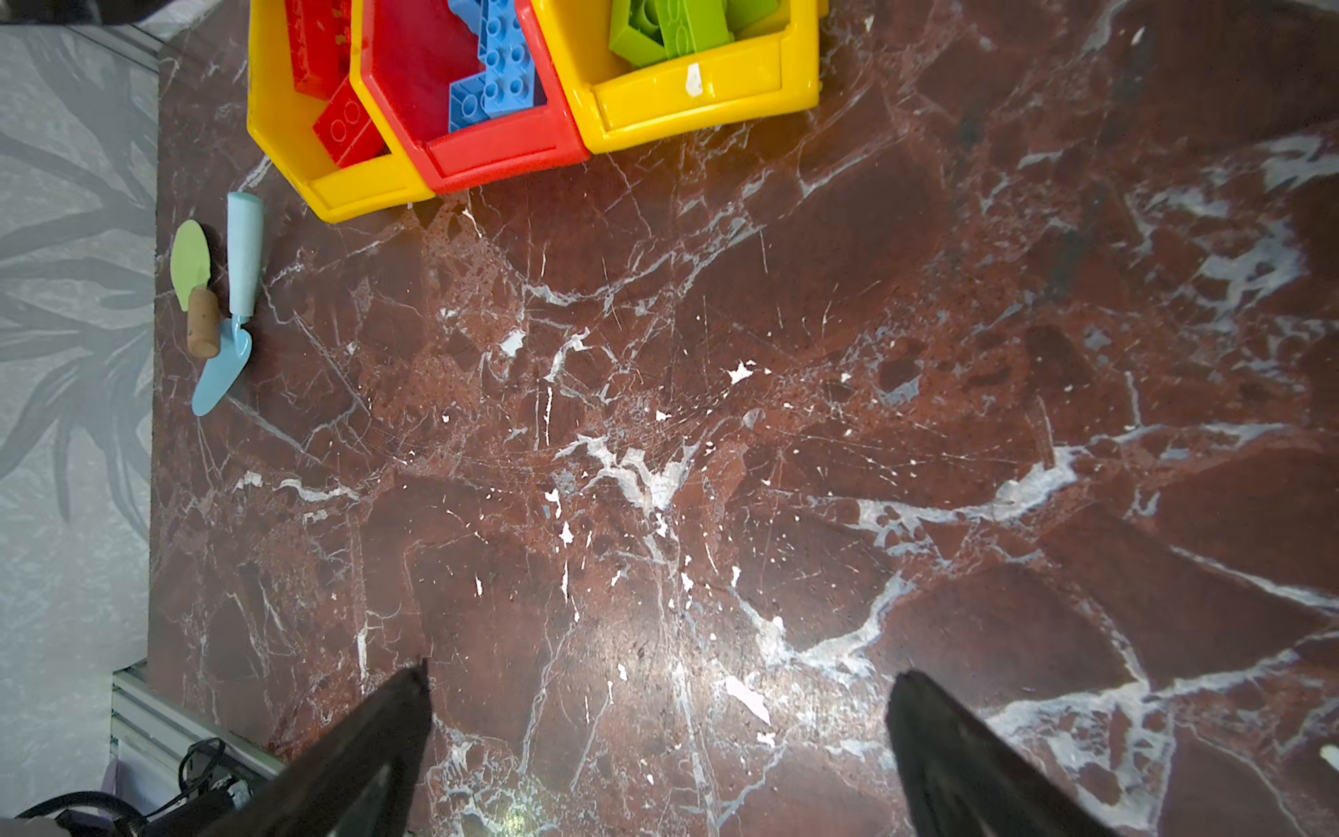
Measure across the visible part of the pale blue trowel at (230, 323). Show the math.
Physical size ≈ 18.1 cm
Edge pixels: (217, 403), (252, 196)
Size in the image = sqrt((252 - 217)^2 + (403 - 196)^2) = 210 px
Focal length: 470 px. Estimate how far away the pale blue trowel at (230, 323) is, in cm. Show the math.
Distance = focal length * physical size / size in the image = 470 * 18.1 / 210 = 40.5 cm
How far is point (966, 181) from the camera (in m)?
0.207
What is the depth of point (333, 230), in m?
0.403
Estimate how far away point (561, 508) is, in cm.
29.7
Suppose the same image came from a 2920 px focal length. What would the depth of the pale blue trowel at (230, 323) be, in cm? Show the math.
Distance = focal length * physical size / size in the image = 2920 * 18.1 / 210 = 251.7 cm
